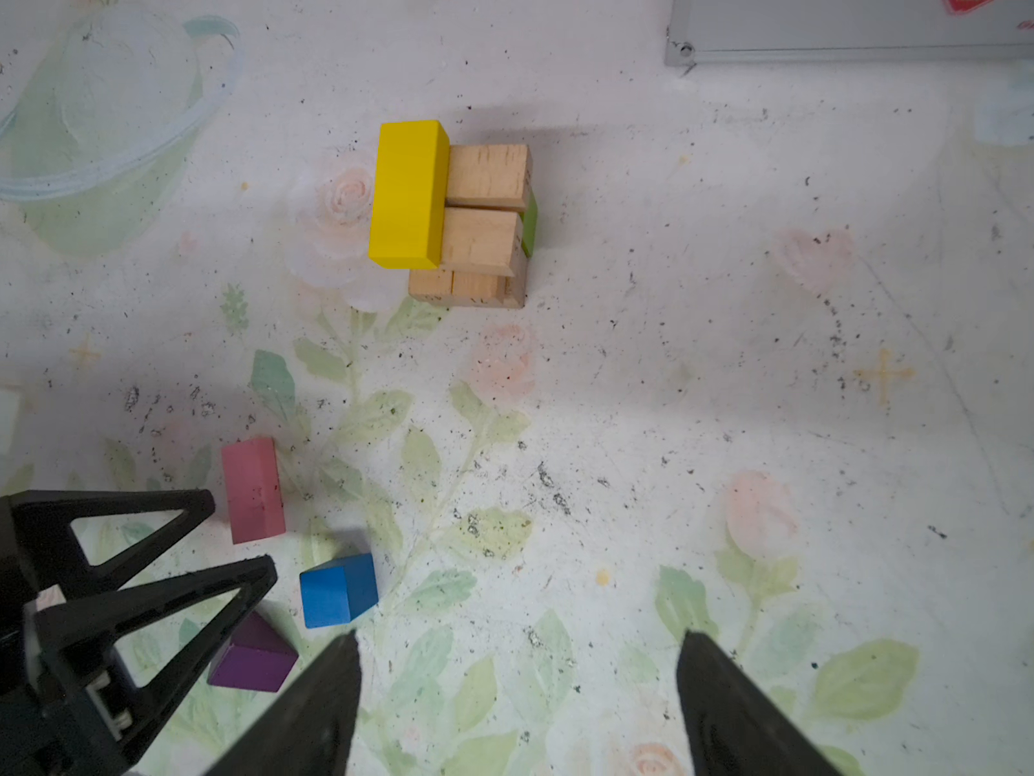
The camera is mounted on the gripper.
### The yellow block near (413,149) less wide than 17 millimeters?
no

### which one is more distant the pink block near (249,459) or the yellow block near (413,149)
the pink block

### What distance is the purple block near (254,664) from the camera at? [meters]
0.267 meters

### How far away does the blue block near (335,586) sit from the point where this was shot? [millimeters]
244 millimeters

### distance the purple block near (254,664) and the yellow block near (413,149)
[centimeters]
28.9 centimeters

